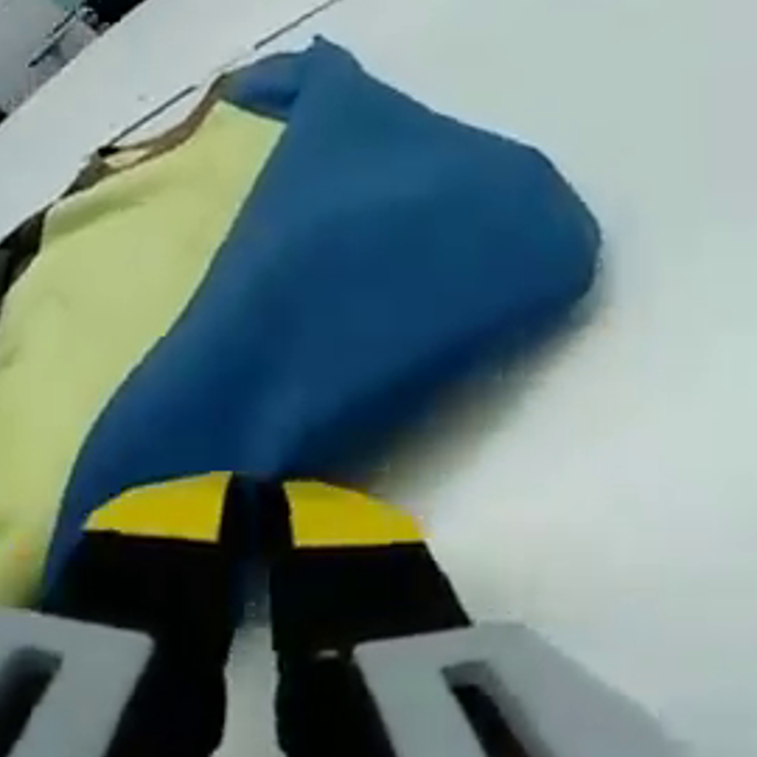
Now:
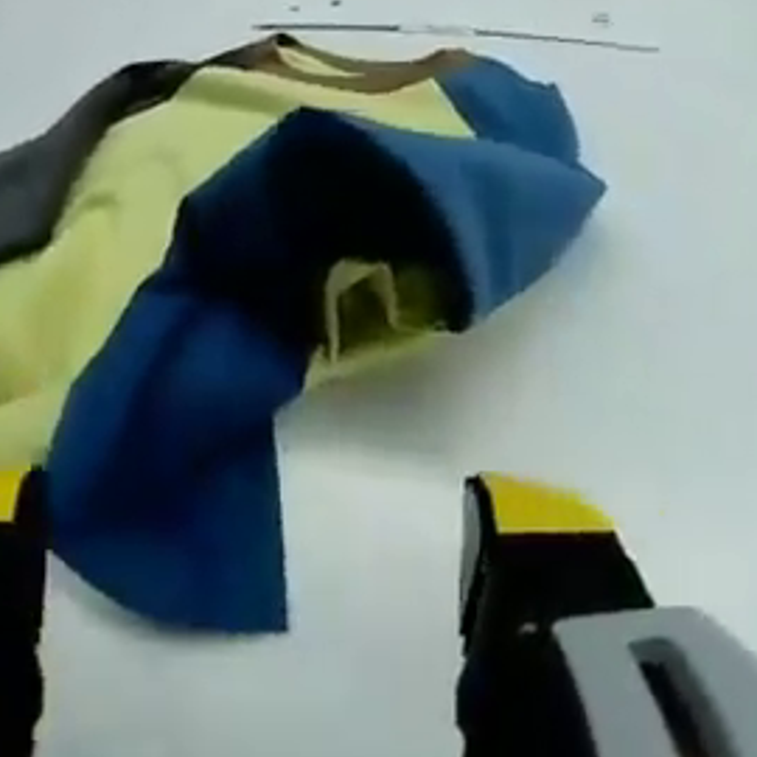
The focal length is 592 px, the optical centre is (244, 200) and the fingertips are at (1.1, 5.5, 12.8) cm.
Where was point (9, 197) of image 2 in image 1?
out of view
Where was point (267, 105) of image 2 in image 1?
[109, 205]
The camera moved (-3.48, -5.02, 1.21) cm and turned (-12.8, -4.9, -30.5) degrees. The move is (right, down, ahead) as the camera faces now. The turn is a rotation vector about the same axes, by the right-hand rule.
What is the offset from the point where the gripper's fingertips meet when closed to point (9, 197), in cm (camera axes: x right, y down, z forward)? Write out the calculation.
Match in image 1: out of view, so can't triangulate
Depth by eye ≈ 29.1 cm
Right of the camera ≈ -12.2 cm
Down from the camera ≈ -0.2 cm
Offset = (right, down, depth) - fingertips = (-12.2, -0.2, 29.1) - (1.1, 5.5, 12.8) = (-13.3, -5.7, 16.3) cm
Would closing now pinch that exact spot? no
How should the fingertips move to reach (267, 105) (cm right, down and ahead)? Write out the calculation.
Match in image 1: (109, 205)
Lens distortion: small
Without the rotation = (109, 205) rotated by (12.8, 4.9, 30.5) degrees = (207, 20)
Shift in y = 20 - 105 = -85 px
Pixels from centre = 20 - 200 = -180 px
Depth = (focal length * move down - pixels from centre * move ahead) / shift = (592 * (-5.02) - (-180) * 1.21) / (-85) = (-2971.84 - (-217.8)) / (-85) = -2754.04 / (-85) = 32.4 cm
Right of the camera = (x - centre x) * depth / focal length = (267 - 244) * 32.4 / 592 = 1.3 cm
Down from the camera = (y - centre y) * depth / focal length = (105 - 200) * 32.4 / 592 = -5.2 cm
Offset = (right, down, depth) - fingertips = (1.3, -5.2, 32.4) - (1.1, 5.5, 12.8) = (0.2, -10.7, 19.6) cm
Would closing now pinch that exact spot? no
